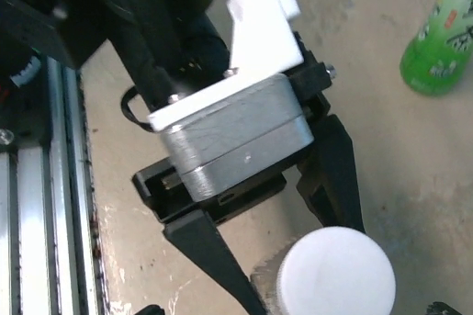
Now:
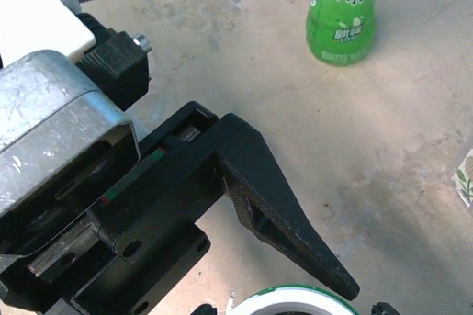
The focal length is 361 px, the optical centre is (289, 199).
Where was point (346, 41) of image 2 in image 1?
[437, 77]
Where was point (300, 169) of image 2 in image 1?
[369, 172]
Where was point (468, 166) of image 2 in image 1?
out of view
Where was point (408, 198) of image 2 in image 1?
[450, 222]
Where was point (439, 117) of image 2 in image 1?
out of view
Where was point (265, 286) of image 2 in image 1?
hidden
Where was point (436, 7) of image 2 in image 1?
out of view
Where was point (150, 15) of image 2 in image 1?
out of view
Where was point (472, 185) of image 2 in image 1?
out of view
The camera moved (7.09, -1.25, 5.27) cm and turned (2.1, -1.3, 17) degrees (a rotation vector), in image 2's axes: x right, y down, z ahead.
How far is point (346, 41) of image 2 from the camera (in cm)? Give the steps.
Match in image 1: (437, 77)
Lens distortion: small
Without the rotation = (437, 77) rotated by (-2.1, 1.3, -17) degrees = (404, 52)
Disparity in x = 404 - 346 = 58 px
Pixels from centre = 404 - 289 = 115 px
Depth = (focal length · move right - pixels from centre · move ahead) / disparity = (361 · 7.09 - 115 · 5.27) / 58 = (2559.49 - 606.05) / 58 = 1953.44 / 58 = 33.7 cm
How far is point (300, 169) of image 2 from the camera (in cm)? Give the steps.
Match in image 1: (369, 172)
Lens distortion: small
Without the rotation = (369, 172) rotated by (-2.1, 1.3, -17) degrees = (368, 162)
Disparity in x = 368 - 300 = 68 px
Pixels from centre = 368 - 289 = 79 px
Depth = (focal length · move right - pixels from centre · move ahead) / disparity = (361 · 7.09 - 79 · 5.27) / 68 = (2559.49 - 416.33) / 68 = 2143.16 / 68 = 31.5 cm
